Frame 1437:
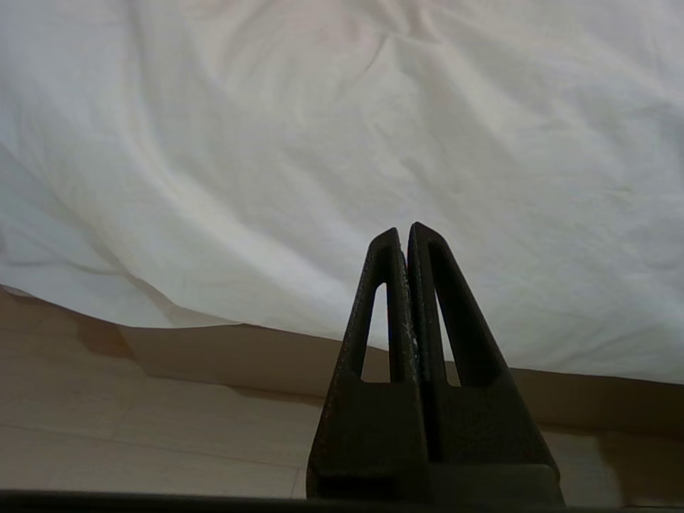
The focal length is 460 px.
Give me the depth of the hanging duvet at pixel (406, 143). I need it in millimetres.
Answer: approx. 381 millimeters
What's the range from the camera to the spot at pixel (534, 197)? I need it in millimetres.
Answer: approx. 353 millimeters
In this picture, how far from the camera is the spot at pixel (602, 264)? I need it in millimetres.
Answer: approx. 352 millimeters
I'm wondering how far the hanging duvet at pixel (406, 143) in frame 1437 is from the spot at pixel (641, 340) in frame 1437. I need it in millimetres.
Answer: approx. 257 millimeters
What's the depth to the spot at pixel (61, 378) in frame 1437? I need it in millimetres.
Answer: approx. 881 millimeters
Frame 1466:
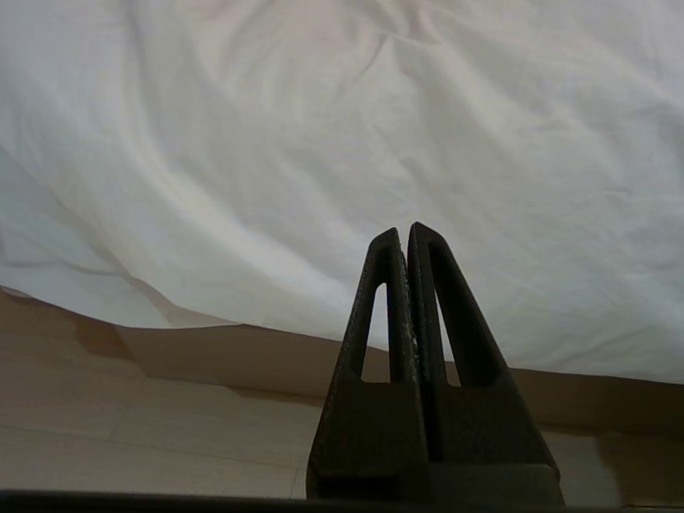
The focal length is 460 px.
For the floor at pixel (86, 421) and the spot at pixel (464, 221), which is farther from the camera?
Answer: the floor at pixel (86, 421)
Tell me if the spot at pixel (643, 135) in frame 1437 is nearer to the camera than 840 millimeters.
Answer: yes
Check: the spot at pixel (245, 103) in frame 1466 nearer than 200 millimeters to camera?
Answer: no
